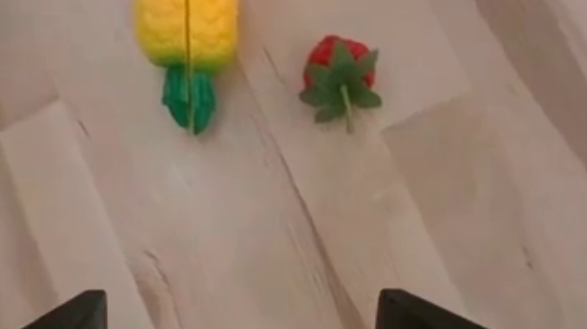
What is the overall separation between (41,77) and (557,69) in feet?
0.830

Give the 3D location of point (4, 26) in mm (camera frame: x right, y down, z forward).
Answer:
(-157, -76, 287)

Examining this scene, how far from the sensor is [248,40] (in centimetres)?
28.6

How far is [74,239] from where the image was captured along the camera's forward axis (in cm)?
26.8

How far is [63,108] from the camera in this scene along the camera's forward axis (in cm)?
28.0

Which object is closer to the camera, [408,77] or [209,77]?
[209,77]

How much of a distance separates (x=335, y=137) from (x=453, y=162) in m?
0.055

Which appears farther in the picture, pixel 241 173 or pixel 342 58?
pixel 241 173

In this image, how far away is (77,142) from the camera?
0.277 meters

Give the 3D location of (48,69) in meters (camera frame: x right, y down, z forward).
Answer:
(-0.130, -0.051, 0.283)

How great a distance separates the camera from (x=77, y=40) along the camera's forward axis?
0.286 meters

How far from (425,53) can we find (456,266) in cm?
10.2

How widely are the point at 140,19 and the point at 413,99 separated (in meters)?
0.133

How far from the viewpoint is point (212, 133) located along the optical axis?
0.278 metres

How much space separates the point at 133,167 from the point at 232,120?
0.182ft

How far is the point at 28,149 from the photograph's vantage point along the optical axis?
0.905 ft

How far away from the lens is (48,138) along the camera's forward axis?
0.909 feet

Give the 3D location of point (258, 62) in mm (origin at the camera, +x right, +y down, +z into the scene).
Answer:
(-19, -51, 284)

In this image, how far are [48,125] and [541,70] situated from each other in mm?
242

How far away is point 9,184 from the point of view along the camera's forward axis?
10.73 inches
